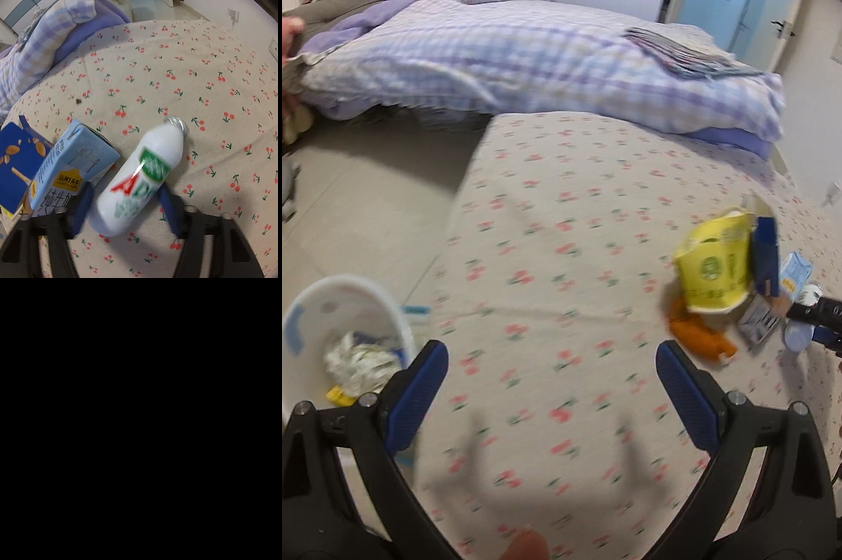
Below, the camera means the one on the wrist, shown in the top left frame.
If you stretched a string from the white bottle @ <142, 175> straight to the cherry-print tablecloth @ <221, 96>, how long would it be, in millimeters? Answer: ~142 mm
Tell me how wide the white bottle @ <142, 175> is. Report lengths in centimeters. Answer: ~3.3 cm
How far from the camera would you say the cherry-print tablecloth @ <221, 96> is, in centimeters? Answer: ~12.3 cm
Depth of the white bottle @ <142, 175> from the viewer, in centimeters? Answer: ~9.0 cm
